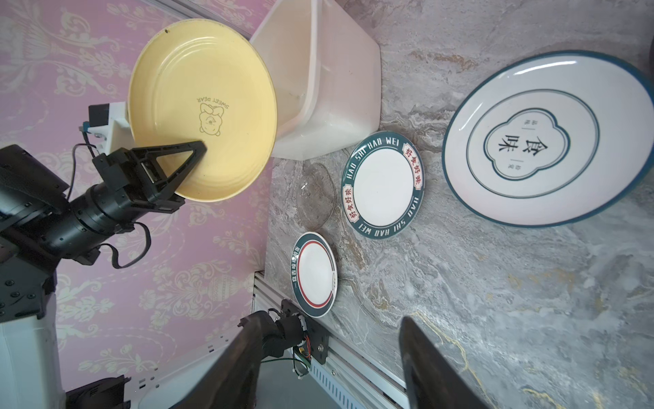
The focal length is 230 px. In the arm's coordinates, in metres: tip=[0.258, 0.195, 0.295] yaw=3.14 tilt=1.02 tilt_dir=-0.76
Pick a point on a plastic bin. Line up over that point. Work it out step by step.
Plastic bin: at (318, 53)
Where the gripper would land: (507, 268)
Error right in the picture ~ -0.134 m
Error up in the picture ~ 0.262 m
Picture right, in the arm's axes = (cos(yaw), sin(yaw)) = (cos(3.14), sin(3.14)) = (-1.000, 0.002)
Picture up, in the arm's axes = (-sin(yaw), cos(yaw)) = (-0.002, -1.000)
Move = error right * picture right + error up * picture up = -0.134 * (-1.000, 0.002) + 0.262 * (-0.002, -1.000) = (0.133, -0.262) m
Goal = tip + move = (0.258, 0.195) + (0.133, -0.262) = (0.391, -0.067) m
Distance to move = sqrt(0.133**2 + (-0.262)**2) = 0.294 m
Lined up before the move (within 0.02 m)? 0.294 >= 0.02, so no
